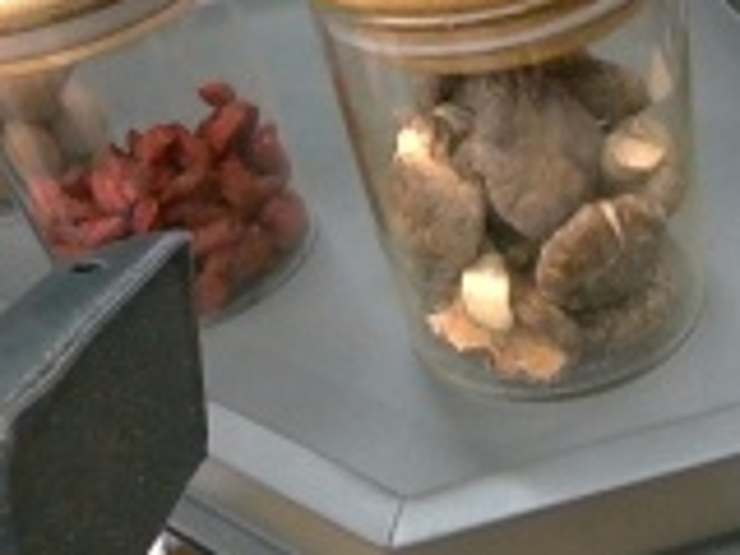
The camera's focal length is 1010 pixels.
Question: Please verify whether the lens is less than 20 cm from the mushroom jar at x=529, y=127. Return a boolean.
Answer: true

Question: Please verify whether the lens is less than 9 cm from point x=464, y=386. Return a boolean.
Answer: false

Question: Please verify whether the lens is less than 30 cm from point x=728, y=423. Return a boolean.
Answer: true

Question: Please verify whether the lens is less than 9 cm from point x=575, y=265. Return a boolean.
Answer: false

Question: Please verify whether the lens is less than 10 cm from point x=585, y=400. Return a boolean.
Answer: false

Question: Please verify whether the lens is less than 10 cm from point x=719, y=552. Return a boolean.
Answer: false

